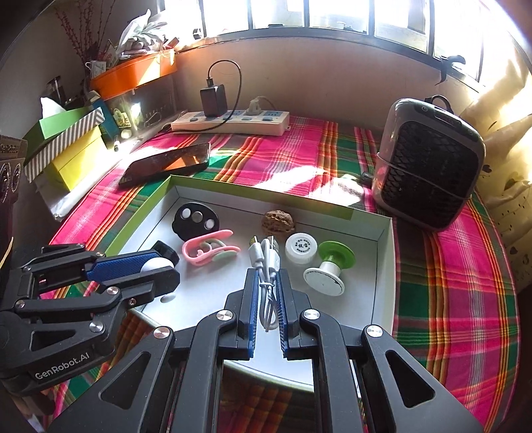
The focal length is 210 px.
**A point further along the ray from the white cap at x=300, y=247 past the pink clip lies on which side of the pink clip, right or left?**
left

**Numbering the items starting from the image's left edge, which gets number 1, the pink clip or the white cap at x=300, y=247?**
the pink clip

